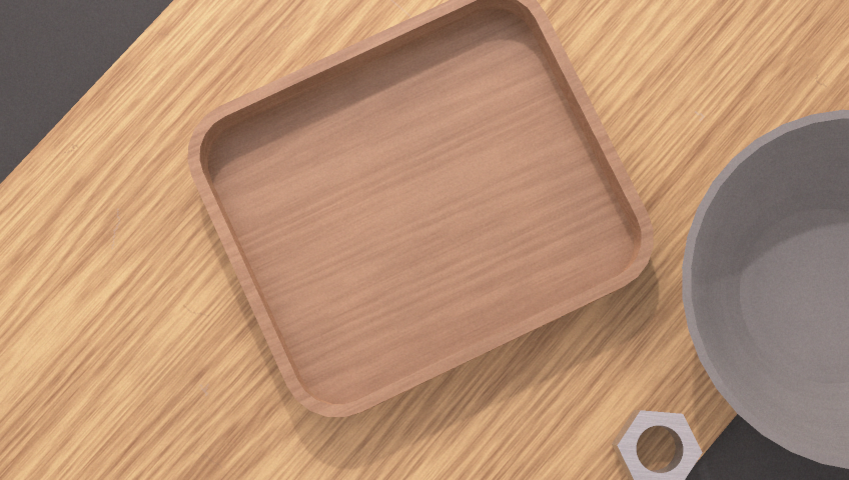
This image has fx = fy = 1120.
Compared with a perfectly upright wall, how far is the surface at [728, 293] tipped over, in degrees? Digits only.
52
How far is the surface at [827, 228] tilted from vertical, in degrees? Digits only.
88
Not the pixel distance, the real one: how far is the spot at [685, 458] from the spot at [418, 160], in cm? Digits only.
14
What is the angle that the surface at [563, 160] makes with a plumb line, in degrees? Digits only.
90
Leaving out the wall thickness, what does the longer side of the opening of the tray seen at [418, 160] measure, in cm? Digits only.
13
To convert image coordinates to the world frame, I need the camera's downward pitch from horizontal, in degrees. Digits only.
82
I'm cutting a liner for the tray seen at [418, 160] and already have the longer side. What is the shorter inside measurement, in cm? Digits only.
11
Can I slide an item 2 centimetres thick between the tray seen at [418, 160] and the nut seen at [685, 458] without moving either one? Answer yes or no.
Yes
